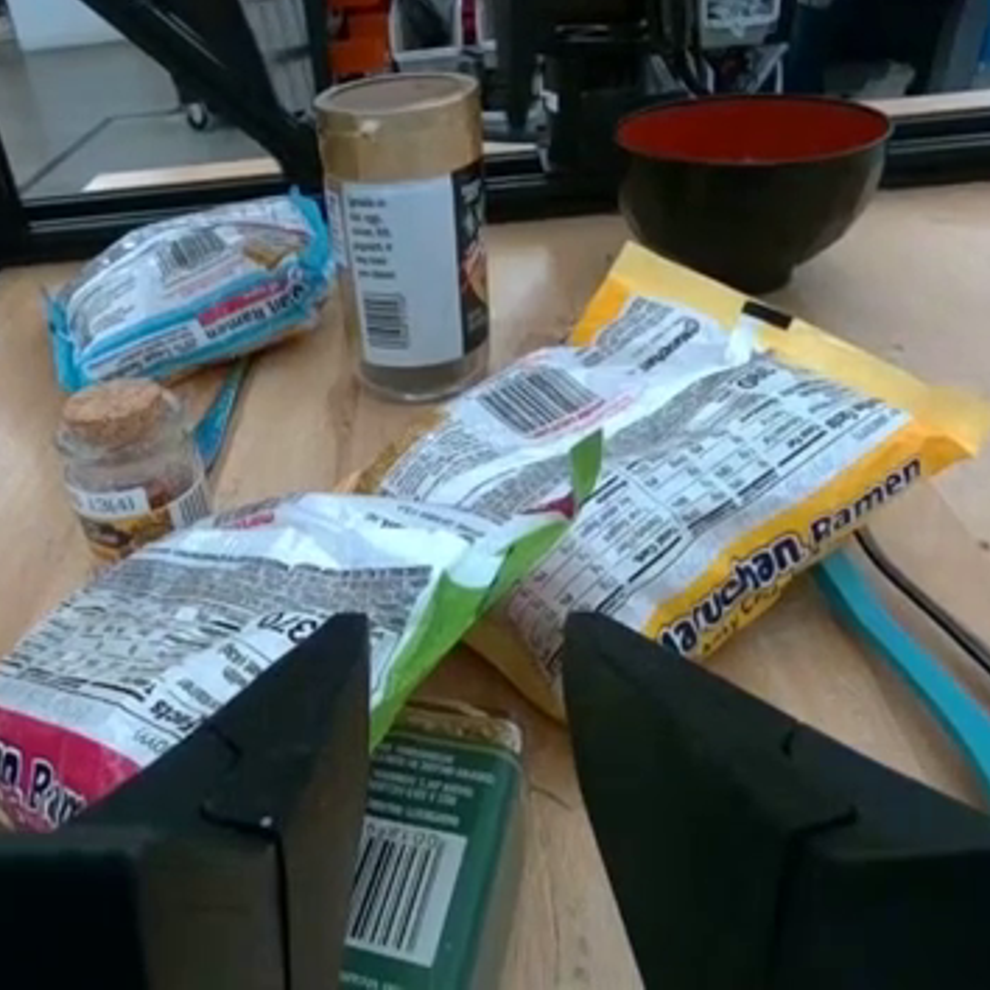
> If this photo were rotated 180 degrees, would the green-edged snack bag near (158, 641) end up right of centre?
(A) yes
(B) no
(A) yes
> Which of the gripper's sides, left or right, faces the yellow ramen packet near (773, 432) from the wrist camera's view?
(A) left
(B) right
(B) right
